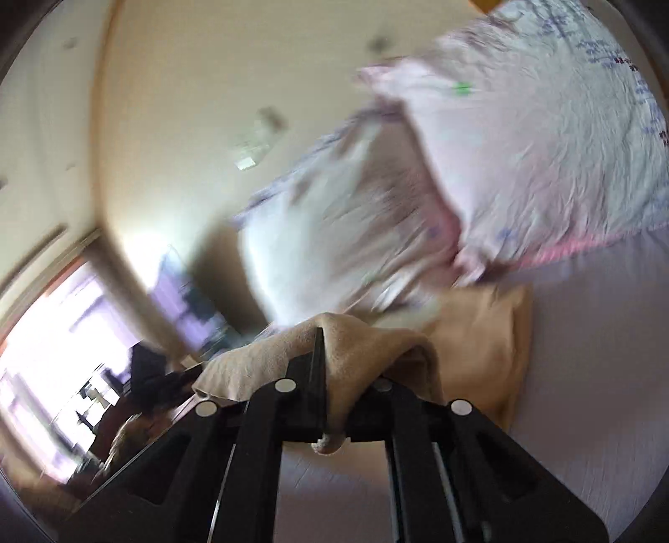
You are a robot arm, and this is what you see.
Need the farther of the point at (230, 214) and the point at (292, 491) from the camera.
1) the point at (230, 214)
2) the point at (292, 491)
1
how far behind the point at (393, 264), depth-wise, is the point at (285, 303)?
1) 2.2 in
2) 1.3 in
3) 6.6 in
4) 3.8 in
3
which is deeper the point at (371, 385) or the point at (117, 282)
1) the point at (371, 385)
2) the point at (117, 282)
2
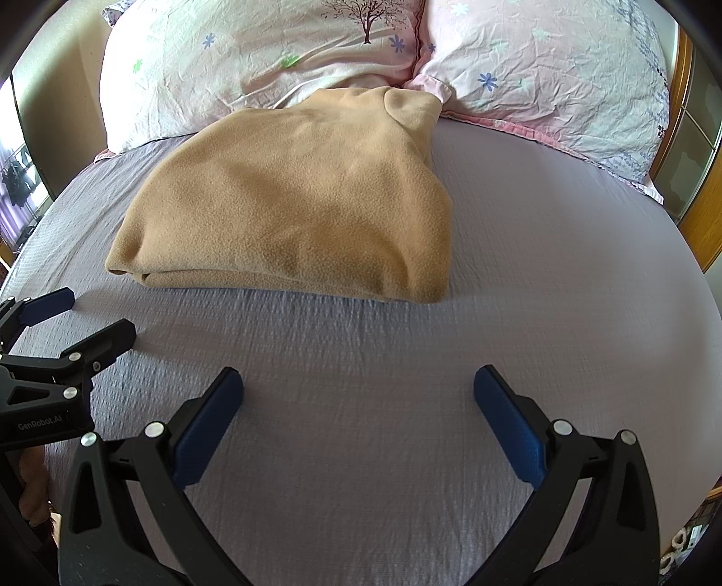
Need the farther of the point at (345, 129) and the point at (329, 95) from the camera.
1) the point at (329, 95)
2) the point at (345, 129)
1
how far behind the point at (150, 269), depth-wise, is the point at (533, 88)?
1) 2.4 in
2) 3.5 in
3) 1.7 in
2
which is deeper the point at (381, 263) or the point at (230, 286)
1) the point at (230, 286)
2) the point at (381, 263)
1
